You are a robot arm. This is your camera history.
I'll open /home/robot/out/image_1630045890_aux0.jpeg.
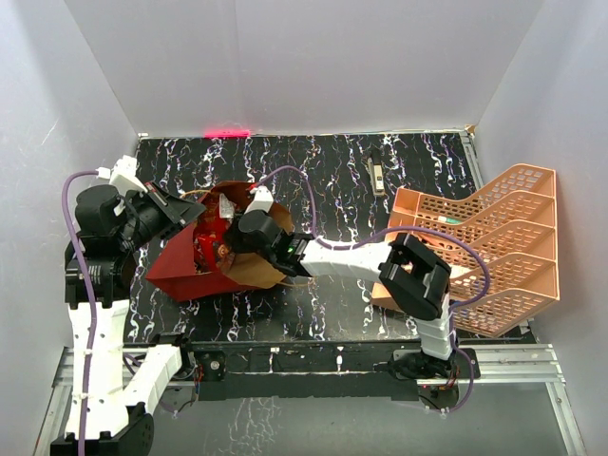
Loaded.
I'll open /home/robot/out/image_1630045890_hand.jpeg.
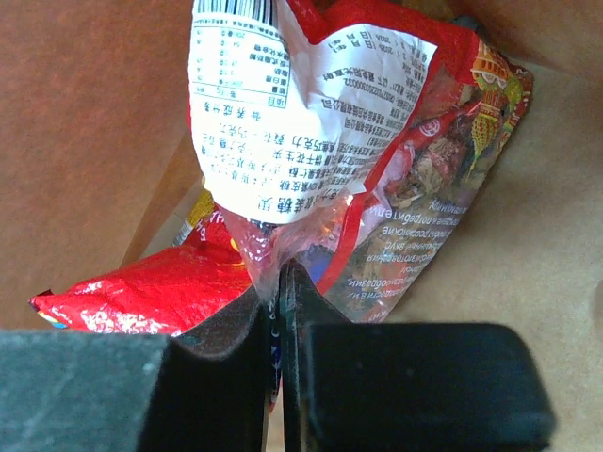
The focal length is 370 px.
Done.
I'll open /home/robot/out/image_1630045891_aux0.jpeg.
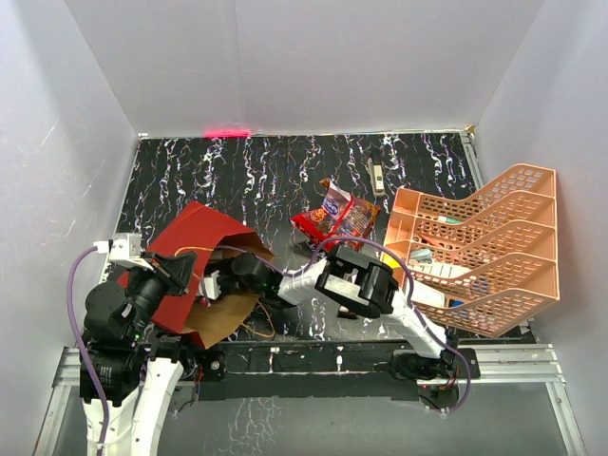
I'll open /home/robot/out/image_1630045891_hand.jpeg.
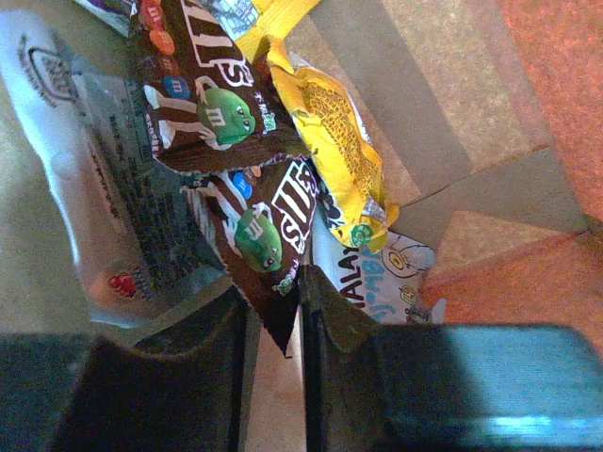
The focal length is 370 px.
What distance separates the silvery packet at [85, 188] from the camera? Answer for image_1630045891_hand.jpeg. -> 10.3 centimeters.
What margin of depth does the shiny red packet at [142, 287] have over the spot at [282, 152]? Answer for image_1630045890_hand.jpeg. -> 4.9 centimeters.
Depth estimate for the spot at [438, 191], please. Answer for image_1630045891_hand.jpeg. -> 22.2 centimeters.
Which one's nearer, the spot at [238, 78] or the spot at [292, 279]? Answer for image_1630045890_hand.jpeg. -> The spot at [238, 78].
